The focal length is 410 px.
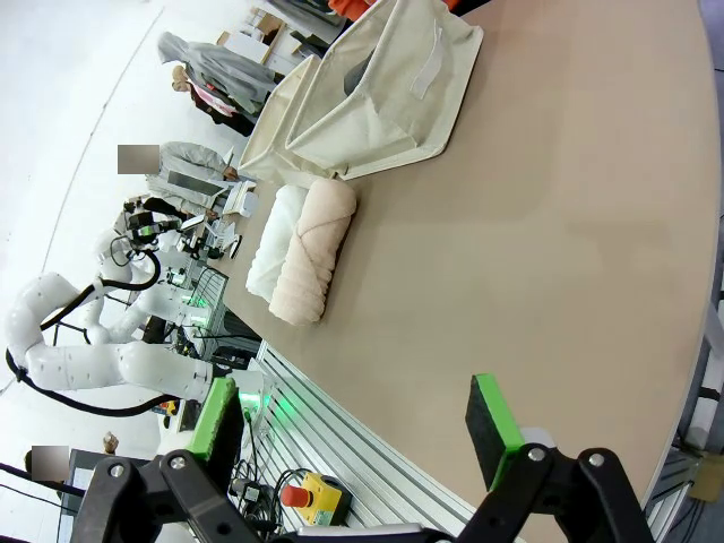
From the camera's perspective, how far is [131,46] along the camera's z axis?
450.4 cm

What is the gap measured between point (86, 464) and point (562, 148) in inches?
56.61

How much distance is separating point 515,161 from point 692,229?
7.59 inches

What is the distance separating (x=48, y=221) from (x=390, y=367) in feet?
17.43

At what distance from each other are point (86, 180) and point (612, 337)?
5.57 meters

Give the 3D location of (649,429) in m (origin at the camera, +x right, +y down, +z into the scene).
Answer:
(0.172, 0.090, 0.193)

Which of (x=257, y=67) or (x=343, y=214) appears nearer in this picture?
(x=343, y=214)

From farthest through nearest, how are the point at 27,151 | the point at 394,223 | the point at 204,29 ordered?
the point at 204,29 > the point at 27,151 > the point at 394,223

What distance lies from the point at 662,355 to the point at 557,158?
0.19 metres

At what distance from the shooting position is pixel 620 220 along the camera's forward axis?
254mm

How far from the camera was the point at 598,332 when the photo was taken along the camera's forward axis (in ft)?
0.81

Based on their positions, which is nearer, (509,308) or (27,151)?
(509,308)

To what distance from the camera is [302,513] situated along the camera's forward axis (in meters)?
0.62

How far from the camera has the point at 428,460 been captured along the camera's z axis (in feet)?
1.09

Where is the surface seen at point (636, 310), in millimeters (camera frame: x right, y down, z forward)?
(178, 20, 227)

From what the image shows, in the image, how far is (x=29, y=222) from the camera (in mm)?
3813

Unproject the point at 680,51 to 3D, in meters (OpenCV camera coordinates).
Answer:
(0.259, -0.187, 0.224)

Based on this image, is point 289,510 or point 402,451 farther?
point 289,510

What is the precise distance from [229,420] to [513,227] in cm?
29.1

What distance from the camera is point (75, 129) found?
412.9 cm

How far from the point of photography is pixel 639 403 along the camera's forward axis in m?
0.20

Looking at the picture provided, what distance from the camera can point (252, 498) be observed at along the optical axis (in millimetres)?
846

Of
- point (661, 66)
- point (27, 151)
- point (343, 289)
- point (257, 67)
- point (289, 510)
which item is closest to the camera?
point (661, 66)
